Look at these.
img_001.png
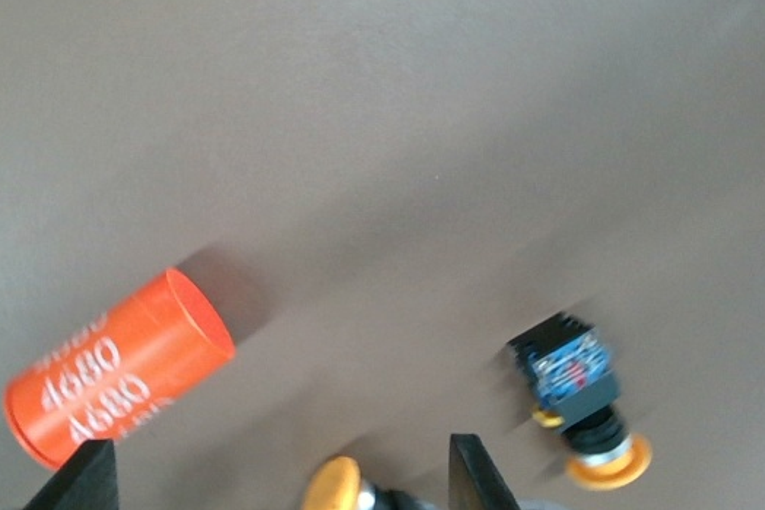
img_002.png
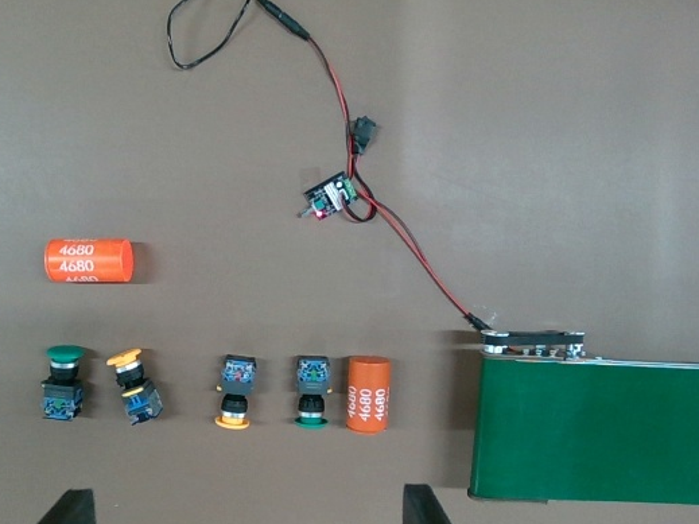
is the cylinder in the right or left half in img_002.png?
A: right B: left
B: left
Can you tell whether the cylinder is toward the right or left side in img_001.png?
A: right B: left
B: left
